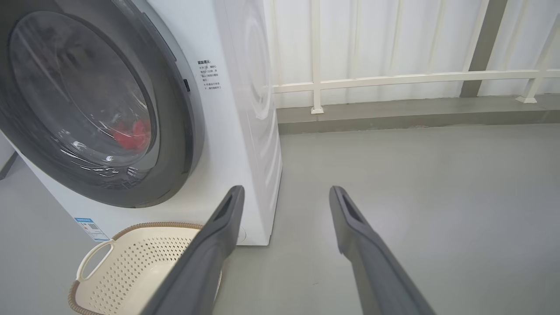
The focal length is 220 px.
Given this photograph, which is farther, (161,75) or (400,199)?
(400,199)

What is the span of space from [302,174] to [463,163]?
66.6 cm

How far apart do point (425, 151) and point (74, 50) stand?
122.2 cm

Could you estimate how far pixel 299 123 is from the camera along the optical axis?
126.4cm

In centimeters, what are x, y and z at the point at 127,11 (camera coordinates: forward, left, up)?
(27.6, 20.5, 22.2)

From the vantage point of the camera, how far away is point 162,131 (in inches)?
15.67

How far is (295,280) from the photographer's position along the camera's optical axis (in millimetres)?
557

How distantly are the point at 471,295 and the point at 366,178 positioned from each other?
488 mm

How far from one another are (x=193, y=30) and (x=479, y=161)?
1108mm

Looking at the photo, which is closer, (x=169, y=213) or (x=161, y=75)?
(x=161, y=75)

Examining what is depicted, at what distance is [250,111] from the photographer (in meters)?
0.479

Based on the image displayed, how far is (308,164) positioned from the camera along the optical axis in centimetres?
101.1

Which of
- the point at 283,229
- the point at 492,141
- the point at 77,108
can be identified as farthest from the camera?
the point at 492,141

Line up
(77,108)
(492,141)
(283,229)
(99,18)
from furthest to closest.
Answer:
(492,141), (283,229), (77,108), (99,18)

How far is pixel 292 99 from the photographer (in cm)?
141.3

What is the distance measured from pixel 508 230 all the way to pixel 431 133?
658 mm

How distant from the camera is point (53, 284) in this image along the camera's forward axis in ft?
2.032

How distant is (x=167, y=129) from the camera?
1.290ft

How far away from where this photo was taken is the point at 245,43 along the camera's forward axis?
1.468ft

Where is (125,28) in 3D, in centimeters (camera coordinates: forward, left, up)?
(29.3, 22.1, 21.0)

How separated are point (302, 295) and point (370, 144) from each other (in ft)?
2.746

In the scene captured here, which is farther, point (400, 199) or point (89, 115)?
point (400, 199)

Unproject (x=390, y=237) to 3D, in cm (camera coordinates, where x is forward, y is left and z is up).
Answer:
(62.4, -32.4, -18.2)
